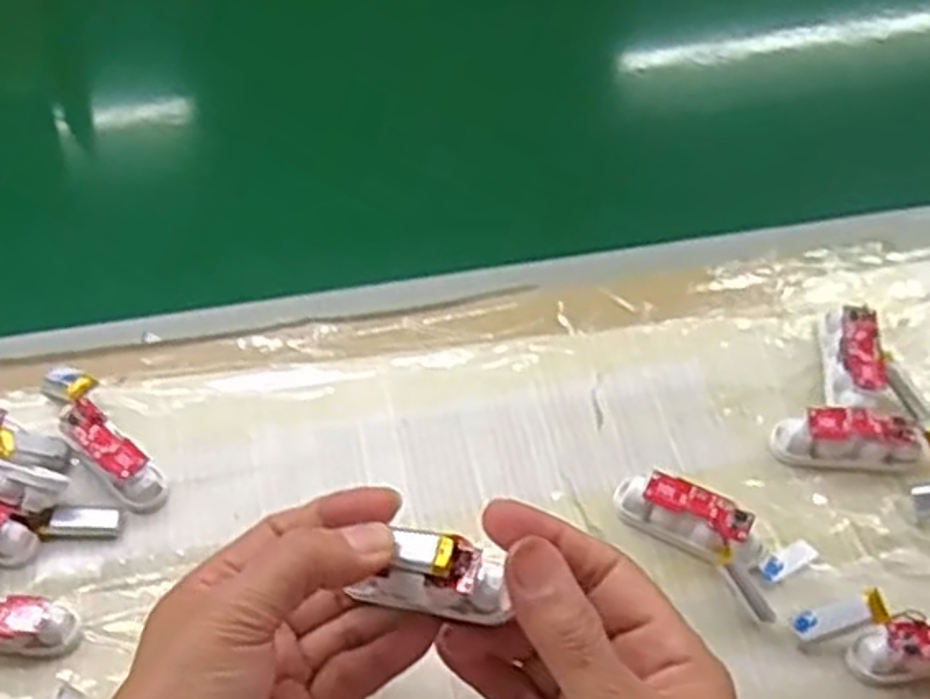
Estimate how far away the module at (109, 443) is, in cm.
44.0
